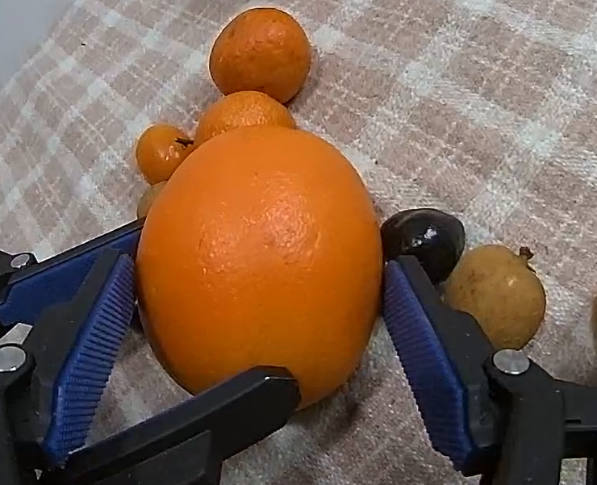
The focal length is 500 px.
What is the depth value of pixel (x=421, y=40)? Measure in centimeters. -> Approximately 16.9 cm.
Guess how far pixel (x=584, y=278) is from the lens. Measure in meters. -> Depth: 0.125 m.
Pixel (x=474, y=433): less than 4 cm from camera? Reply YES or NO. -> NO
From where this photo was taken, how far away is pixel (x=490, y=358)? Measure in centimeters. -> It's about 8.6 cm away.
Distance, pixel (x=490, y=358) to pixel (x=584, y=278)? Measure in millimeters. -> The distance is about 61 mm.
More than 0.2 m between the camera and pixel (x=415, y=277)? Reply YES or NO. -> NO
